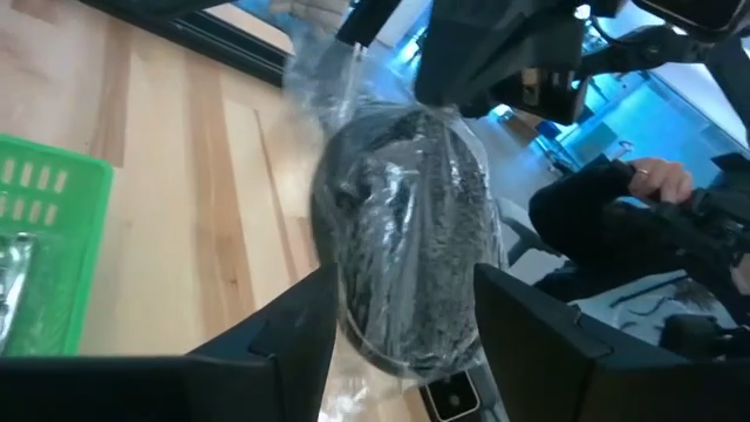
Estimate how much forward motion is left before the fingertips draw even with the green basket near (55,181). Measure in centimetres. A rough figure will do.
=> 10 cm
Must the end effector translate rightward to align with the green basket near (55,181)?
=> no
